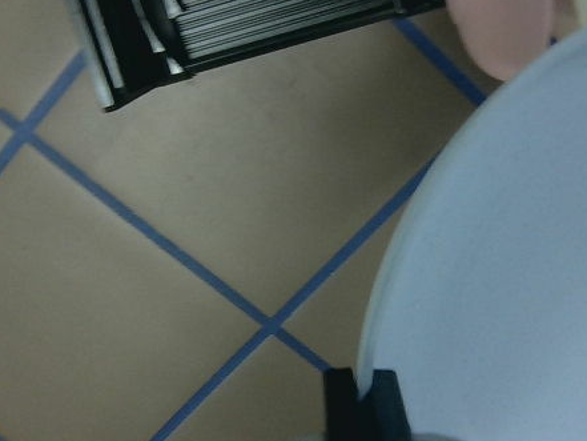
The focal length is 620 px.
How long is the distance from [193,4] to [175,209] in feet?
0.501

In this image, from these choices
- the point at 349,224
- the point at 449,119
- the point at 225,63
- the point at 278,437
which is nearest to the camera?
the point at 225,63

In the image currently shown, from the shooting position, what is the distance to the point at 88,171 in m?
0.442

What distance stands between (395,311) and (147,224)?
1.036 ft

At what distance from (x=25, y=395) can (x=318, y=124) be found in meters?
0.320

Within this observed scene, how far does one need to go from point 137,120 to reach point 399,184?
192 mm

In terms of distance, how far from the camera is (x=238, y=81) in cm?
42.0

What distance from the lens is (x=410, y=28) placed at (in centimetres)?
40.8

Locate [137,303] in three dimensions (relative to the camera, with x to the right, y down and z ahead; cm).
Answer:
(-11.9, 6.3, 48.0)

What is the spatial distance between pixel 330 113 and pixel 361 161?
0.137 ft

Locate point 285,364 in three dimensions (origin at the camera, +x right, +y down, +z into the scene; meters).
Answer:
(-0.006, 0.115, 0.502)

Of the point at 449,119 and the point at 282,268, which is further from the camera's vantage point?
the point at 282,268

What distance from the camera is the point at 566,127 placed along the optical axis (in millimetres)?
170

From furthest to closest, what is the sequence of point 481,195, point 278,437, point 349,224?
point 278,437, point 349,224, point 481,195

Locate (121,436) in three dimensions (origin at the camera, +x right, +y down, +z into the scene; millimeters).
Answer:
(-141, 177, 524)

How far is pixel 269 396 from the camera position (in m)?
0.512

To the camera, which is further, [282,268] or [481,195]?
[282,268]

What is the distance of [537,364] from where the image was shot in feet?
0.644

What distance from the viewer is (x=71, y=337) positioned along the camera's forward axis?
491mm

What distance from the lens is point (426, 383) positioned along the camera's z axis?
18.7cm

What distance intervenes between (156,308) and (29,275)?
9.6 centimetres

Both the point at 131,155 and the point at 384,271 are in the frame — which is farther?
the point at 131,155

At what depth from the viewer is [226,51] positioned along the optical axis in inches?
14.82
